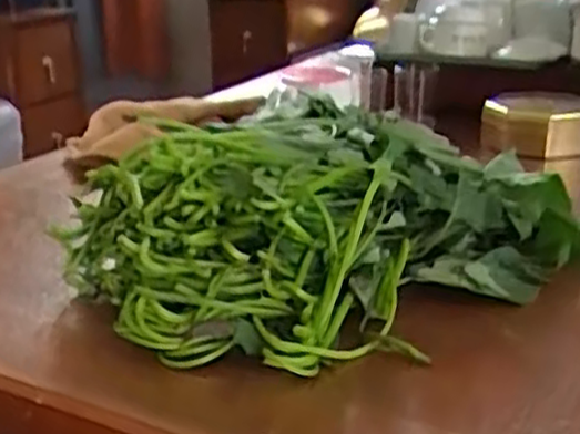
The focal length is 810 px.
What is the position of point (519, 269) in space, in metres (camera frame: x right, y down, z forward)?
(0.169, 0.039, 0.606)

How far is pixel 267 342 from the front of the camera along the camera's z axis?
48.8 centimetres

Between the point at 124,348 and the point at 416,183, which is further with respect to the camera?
the point at 416,183

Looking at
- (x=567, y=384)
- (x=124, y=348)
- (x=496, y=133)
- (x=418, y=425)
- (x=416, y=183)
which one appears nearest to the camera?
(x=418, y=425)

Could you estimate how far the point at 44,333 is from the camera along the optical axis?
0.532m

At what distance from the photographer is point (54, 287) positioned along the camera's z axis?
1.964ft

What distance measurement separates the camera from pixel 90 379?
1.613 ft

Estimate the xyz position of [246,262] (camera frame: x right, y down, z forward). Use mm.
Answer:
(-26, 28, 488)

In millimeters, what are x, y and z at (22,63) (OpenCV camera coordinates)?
(-597, -343, 1780)

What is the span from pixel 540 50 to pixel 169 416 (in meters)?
0.791

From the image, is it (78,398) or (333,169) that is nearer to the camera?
(78,398)

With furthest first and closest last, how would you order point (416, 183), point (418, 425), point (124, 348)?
point (416, 183) > point (124, 348) > point (418, 425)

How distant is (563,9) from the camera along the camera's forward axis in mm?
1153

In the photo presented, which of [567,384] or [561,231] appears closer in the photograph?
[567,384]

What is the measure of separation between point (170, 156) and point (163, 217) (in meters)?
0.041

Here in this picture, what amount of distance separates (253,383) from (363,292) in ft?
0.344

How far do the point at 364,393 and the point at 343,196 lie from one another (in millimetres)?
155

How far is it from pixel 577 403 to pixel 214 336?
8.13 inches

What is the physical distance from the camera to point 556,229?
2.038 ft

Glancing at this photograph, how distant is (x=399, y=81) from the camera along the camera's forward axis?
1.015 meters

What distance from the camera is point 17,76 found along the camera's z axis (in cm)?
177.4

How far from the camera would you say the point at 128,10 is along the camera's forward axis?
9.330 ft

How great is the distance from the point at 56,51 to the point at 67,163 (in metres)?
0.986
